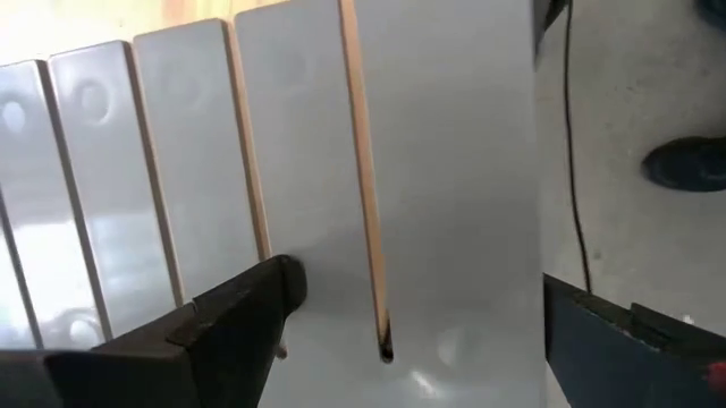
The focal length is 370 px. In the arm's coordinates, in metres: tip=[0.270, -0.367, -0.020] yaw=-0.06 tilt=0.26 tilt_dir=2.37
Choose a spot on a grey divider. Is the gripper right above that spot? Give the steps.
Grey divider: at (183, 61)
Spot straight below the gripper: (400, 272)
Gap right in the picture ~ -0.060 m
Gap up in the picture ~ 0.061 m
Picture right, in the arm's axes = (cos(yaw), sin(yaw)) = (cos(-0.06), sin(-0.06)) = (0.998, -0.060)
Picture up, in the arm's axes = (-sin(yaw), cos(yaw)) = (0.060, 0.998)
Move = gap right * picture right + gap up * picture up = -0.060 * (0.998, -0.060) + 0.061 * (0.060, 0.998) = (-0.056, 0.064) m
New position = tip + move = (0.270, -0.367) + (-0.056, 0.064) = (0.214, -0.303) m
Distance to move = sqrt((-0.056)**2 + 0.064**2) = 0.085 m
Lined up (within 0.02 m)? 0.085 >= 0.02, so no
